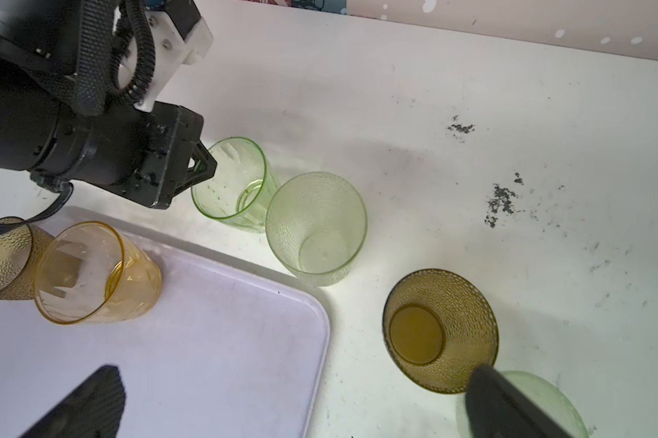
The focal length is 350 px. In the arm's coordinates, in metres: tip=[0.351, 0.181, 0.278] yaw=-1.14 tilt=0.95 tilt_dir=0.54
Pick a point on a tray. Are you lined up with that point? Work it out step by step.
Tray: at (218, 359)
Where the gripper would land if lowered straight down: (337, 375)
Offset right in the picture ≈ -0.115 m
Offset up in the picture ≈ 0.014 m
Picture right, in the arm's axes = (cos(yaw), sin(yaw)) = (cos(-1.14), sin(-1.14)) = (0.418, -0.909)
Picture up, in the arm's axes = (-sin(yaw), cos(yaw)) = (0.909, 0.418)
Move = offset right × picture right + offset up × picture up = -0.115 × (0.418, -0.909) + 0.014 × (0.909, 0.418) = (-0.035, 0.110) m
Goal = tip + move = (0.351, 0.181) + (-0.035, 0.110) = (0.316, 0.291) m
Length of the move = √((-0.035)² + 0.110²) = 0.115 m
Lined up (within 0.02 m)? 0.115 ≥ 0.02, so no
